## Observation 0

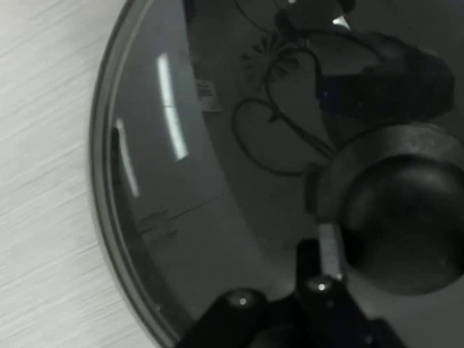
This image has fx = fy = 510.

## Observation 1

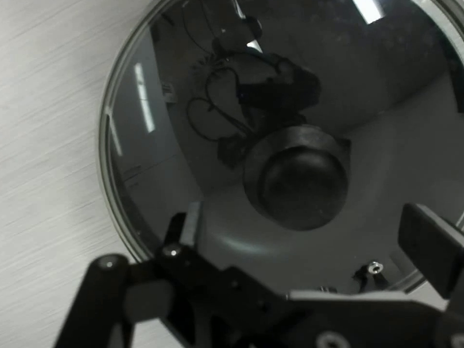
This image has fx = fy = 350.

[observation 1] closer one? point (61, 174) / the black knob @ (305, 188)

Closer: the black knob @ (305, 188)

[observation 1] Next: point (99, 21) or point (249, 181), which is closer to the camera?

Point (249, 181) is in front.

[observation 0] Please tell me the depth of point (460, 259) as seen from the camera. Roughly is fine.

About 153 mm from the camera.

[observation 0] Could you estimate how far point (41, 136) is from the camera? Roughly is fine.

Its depth is about 362 mm.

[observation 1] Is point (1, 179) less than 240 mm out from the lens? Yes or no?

No

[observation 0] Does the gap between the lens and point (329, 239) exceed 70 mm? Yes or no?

Yes

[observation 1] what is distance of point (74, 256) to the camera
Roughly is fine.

Its depth is about 386 mm.

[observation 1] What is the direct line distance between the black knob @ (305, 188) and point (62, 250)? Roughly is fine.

Just about 296 mm.

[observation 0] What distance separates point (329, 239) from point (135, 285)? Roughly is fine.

Straight line: 126 mm.

